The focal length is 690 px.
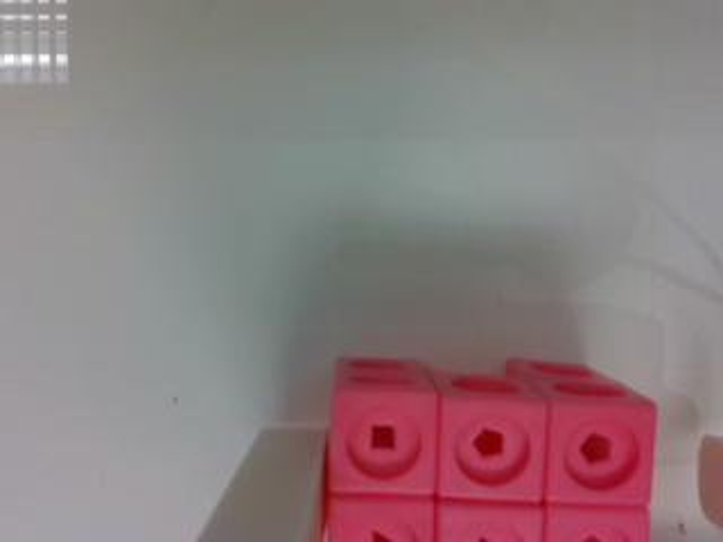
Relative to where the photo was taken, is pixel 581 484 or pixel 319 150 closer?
pixel 581 484

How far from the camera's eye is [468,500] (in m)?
0.13

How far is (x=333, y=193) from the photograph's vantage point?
161 mm

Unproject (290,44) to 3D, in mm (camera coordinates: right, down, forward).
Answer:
(-17, -52, 160)

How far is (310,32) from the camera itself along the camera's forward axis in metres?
0.16

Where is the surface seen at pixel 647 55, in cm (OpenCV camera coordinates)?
(6.6, -4.9, 16.1)

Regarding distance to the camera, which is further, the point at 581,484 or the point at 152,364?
the point at 152,364

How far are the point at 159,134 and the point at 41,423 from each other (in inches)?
2.84

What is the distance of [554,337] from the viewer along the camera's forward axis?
6.42 inches

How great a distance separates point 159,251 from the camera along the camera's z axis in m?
0.16

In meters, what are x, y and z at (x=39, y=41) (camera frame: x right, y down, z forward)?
(-0.073, -0.052, 0.158)

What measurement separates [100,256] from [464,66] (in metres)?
0.09

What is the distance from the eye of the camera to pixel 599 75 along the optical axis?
16.1 cm

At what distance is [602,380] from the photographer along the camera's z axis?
145 mm

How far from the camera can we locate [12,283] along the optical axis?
6.30 inches

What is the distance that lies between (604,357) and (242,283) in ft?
0.28

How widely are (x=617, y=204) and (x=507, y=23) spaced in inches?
1.93

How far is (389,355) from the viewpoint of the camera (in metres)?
0.16

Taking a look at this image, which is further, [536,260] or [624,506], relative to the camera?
[536,260]

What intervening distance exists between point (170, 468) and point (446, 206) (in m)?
0.09

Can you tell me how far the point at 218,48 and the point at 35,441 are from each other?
0.10 metres
